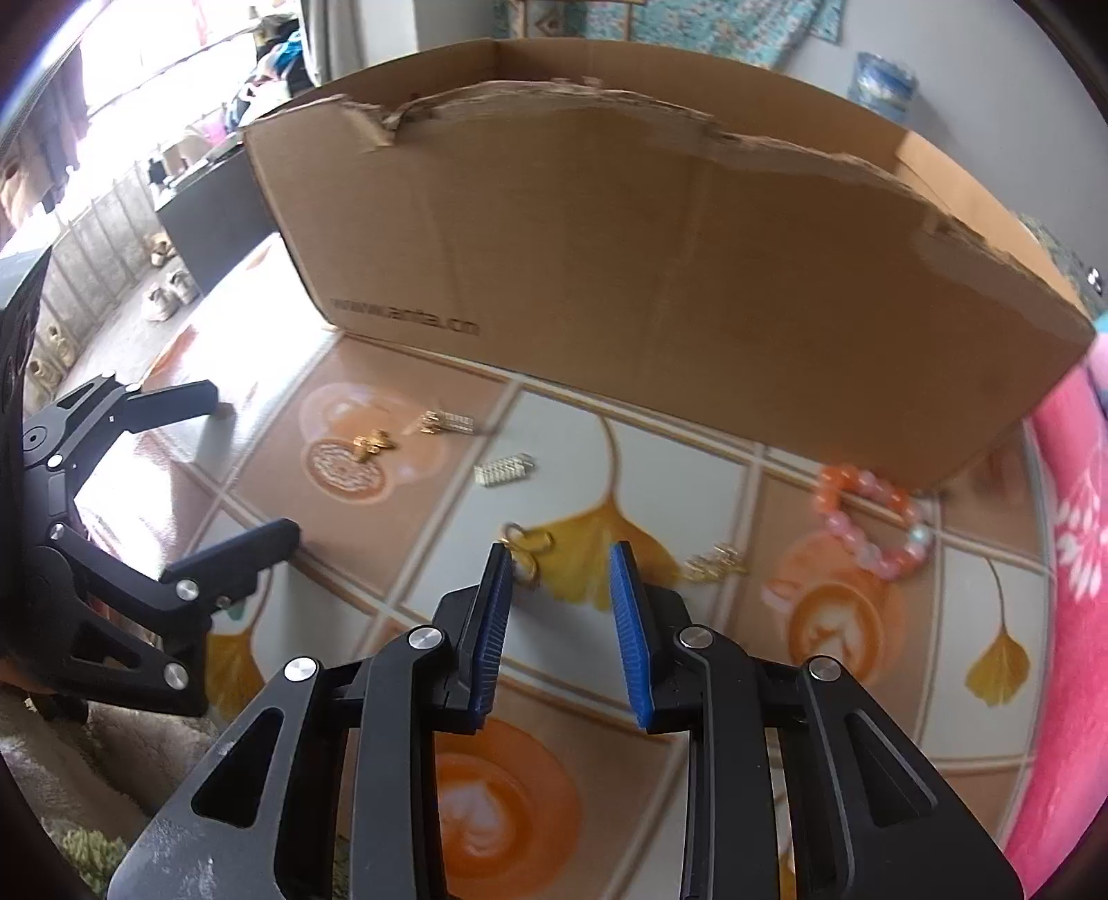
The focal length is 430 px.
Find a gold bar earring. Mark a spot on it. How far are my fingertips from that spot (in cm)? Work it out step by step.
Where the fingertips would meet: at (570, 574), depth ~ 12.9 cm
Gold bar earring: at (451, 421), depth ~ 15.1 cm
Forward = object depth - fingertip depth = 15.1 - 12.9 = 2.2 cm
Right of the fingertips ~ -4.3 cm
Down from the fingertips ~ -5.0 cm
Straight-line distance = sqrt(forward**2 + right**2 + down**2) = sqrt(2.2**2 + (-4.3)**2 + (-5.0)**2) = 7.0 cm
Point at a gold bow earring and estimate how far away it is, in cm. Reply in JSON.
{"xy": [374, 442], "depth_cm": 14.6}
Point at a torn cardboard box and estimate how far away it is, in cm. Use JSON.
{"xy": [659, 278], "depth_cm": 10.6}
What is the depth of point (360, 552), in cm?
12.5
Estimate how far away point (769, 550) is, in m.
0.13
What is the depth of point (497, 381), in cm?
16.1
